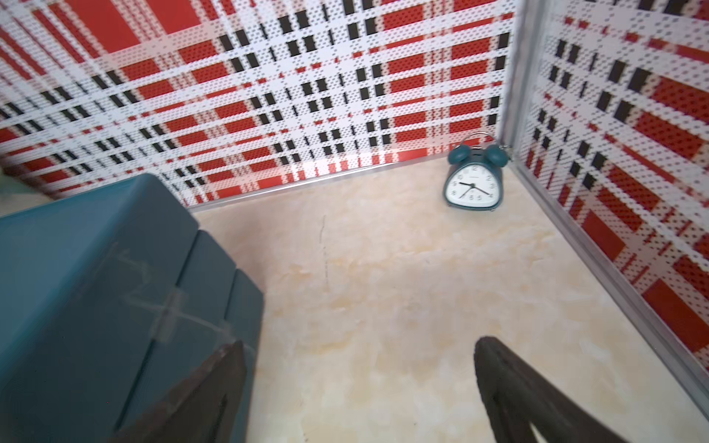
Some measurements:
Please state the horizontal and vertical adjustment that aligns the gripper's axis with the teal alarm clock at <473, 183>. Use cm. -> right 17.8; down 3.9
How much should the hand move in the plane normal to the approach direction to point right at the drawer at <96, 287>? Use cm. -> left 17.2; down 2.3
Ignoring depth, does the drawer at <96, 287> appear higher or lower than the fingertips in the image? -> higher
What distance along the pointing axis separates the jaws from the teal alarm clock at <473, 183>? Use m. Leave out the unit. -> 0.304
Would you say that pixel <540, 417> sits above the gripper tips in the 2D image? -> no
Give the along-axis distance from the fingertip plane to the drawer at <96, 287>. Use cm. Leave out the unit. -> 6.3
